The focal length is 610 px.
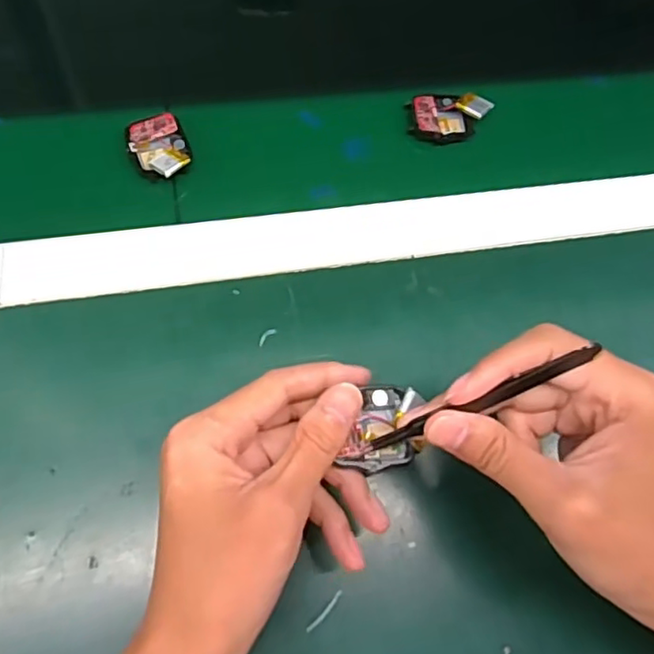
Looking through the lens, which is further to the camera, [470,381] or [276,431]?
[276,431]

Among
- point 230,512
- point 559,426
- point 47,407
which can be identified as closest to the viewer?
point 230,512

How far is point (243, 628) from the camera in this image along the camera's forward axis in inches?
10.01

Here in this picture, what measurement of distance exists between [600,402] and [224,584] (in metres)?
0.17

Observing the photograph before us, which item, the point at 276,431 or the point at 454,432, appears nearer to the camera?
the point at 454,432

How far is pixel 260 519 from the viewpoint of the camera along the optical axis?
25.9cm

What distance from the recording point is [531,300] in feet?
1.25

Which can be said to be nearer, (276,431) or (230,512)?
(230,512)

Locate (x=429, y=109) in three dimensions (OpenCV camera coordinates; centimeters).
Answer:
(7.2, -15.8, 41.3)

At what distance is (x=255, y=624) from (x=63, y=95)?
0.72 m

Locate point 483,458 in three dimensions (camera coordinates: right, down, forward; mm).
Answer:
(65, 51, 273)

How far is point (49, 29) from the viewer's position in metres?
0.67

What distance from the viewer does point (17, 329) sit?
1.115ft

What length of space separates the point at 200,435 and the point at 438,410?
10.3cm

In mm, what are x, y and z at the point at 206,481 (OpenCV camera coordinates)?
(-51, 60, 264)

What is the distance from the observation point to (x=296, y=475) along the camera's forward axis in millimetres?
269

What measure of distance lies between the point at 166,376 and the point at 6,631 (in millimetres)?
131

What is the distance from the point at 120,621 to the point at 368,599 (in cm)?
11.7

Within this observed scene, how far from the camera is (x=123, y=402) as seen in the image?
13.25 inches

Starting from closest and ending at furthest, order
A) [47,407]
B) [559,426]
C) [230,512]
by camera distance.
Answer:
1. [230,512]
2. [559,426]
3. [47,407]

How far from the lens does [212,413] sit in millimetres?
276

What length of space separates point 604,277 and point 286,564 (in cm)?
26.5

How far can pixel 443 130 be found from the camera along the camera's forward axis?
408 mm
